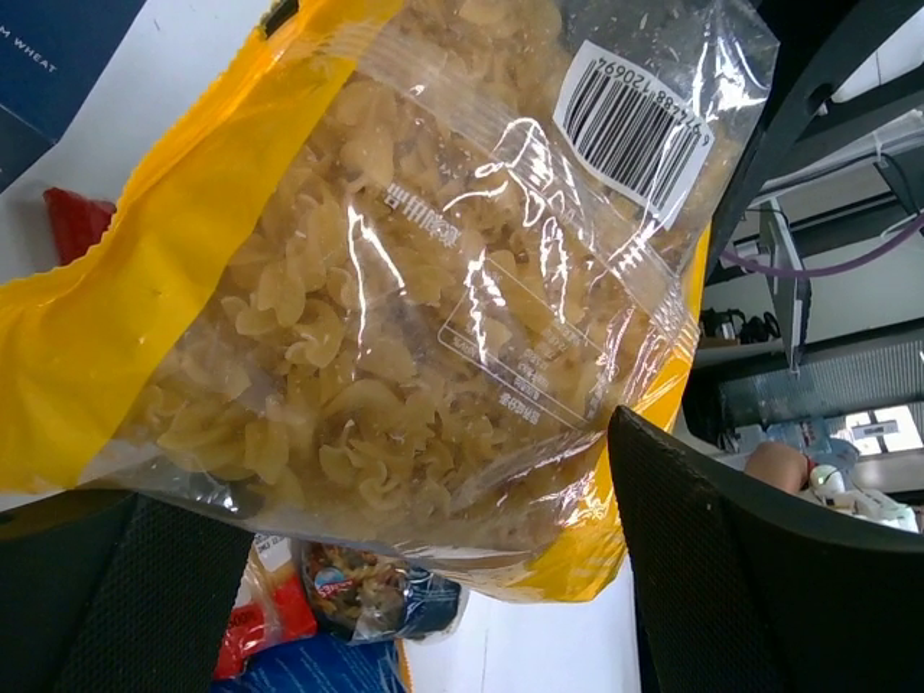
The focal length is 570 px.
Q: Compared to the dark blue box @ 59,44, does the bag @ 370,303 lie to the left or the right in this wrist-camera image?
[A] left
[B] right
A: [B]
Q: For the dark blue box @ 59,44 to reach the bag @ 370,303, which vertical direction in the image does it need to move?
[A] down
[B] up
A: [A]
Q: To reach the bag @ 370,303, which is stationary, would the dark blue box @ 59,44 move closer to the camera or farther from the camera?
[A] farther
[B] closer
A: [B]
